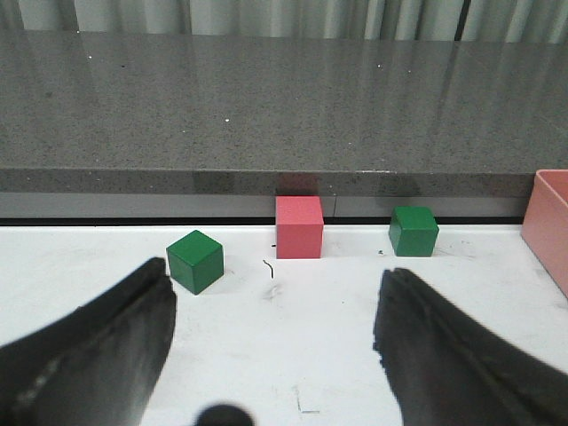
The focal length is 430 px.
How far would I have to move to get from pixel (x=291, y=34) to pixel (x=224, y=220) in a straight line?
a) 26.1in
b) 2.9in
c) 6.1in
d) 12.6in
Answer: a) 26.1in
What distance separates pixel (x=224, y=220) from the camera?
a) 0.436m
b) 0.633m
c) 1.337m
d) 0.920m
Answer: b) 0.633m
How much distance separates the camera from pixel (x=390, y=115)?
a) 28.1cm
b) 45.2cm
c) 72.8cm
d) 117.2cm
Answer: c) 72.8cm
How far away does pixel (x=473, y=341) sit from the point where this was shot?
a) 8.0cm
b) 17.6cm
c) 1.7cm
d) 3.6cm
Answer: a) 8.0cm
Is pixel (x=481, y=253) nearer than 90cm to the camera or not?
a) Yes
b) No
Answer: a) Yes
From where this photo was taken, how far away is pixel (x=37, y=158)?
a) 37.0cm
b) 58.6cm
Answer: b) 58.6cm
